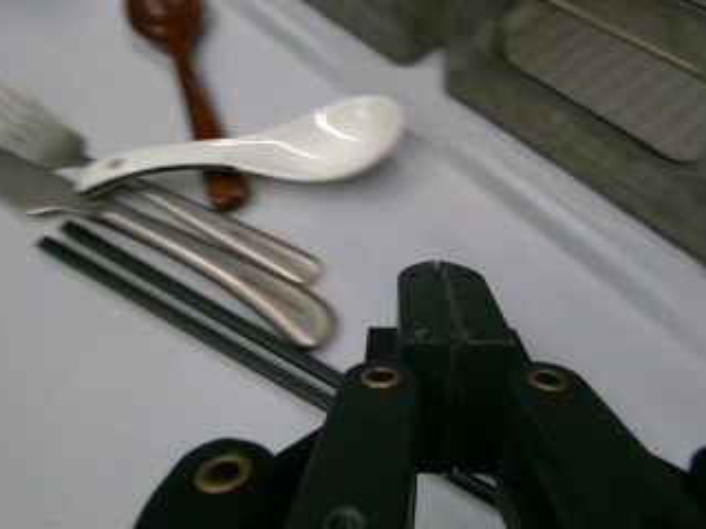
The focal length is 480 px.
Query: Find the real distance, not the image one, between point (380, 117) and point (501, 305). Tell me briefly.
Result: The direct distance between point (380, 117) and point (501, 305) works out to 8.8 centimetres.
Query: Let me know the depth of point (501, 305). Tell me briefly.
Result: In this image, the depth of point (501, 305) is roughly 16.1 centimetres.
Query: So how far away from us is point (380, 117) in this picture? Tell me briefly.
Result: In this image, the depth of point (380, 117) is roughly 19.1 centimetres.
Query: Which one is farther, camera-wise: point (347, 208) or point (466, 505)? Tell me briefly.
Result: Of point (347, 208) and point (466, 505), the one with the larger depth is point (347, 208).
Query: How far from the camera would you say point (429, 430) is? Tell me briefly.
Result: The camera is separated from point (429, 430) by 7.4 centimetres.
